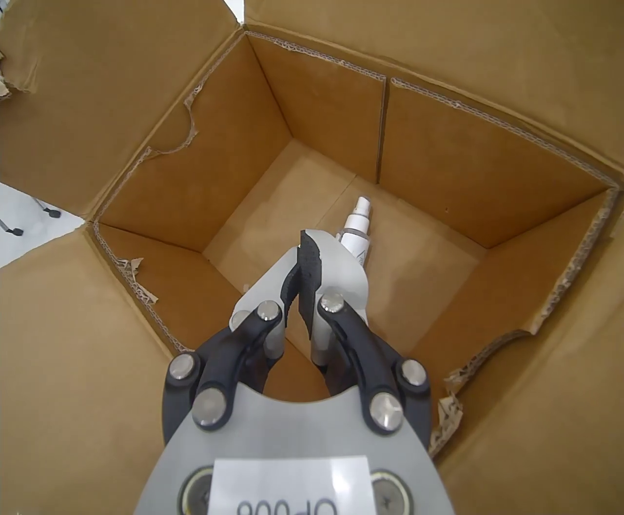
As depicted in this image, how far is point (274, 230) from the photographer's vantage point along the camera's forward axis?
0.320m

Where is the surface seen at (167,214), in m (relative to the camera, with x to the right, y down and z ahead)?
(-0.148, -0.039, 0.253)

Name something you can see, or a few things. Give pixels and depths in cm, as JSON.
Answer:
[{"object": "box", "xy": [219, 146], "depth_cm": 25.3}, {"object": "spray bottle", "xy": [358, 222], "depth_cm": 26.0}]

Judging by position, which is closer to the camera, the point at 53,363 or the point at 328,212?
the point at 53,363

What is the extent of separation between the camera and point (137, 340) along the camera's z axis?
151 mm

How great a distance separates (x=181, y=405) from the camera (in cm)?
6.2

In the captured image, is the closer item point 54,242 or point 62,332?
point 62,332

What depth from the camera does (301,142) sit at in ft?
1.098

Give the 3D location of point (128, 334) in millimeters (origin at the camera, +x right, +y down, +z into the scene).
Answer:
(-116, 55, 152)

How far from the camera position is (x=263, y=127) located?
0.285 metres

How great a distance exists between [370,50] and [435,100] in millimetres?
55

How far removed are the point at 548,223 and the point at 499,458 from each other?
151 mm

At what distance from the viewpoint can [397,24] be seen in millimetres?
128

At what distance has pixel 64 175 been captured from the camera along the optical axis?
6.72 inches

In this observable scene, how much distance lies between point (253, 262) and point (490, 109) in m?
0.279

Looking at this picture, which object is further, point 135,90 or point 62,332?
point 135,90

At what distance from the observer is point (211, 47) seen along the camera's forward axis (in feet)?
0.627

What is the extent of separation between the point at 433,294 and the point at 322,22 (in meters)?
0.263
